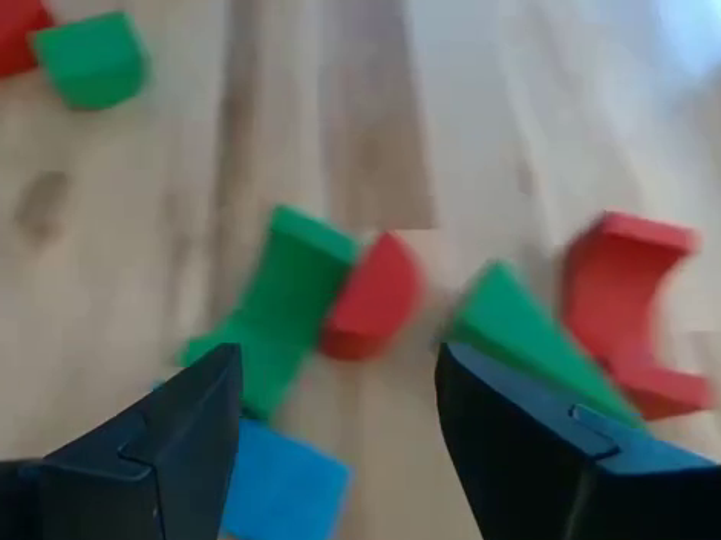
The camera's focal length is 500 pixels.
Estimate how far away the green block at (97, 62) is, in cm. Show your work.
Physical size ≈ 3.8 cm
Edge pixels: (50, 75), (145, 50)
Apparent size = √((145 - 50)² + (75 - 50)²) = 98 px
Depth = focal length · physical size / apparent size = 500 · 3.8 / 98 = 19.4 cm
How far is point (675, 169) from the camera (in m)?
0.216
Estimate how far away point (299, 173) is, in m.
0.204
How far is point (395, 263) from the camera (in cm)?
15.9
